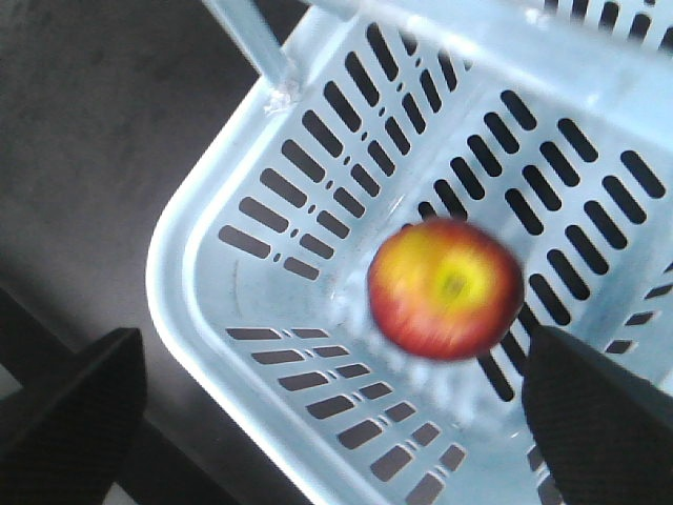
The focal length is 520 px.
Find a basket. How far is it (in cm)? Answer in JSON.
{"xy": [536, 142], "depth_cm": 32.5}
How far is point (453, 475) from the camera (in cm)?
22.9
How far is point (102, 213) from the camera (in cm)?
43.6
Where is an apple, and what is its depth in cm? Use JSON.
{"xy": [445, 284], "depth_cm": 25.8}
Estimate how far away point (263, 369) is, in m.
0.211
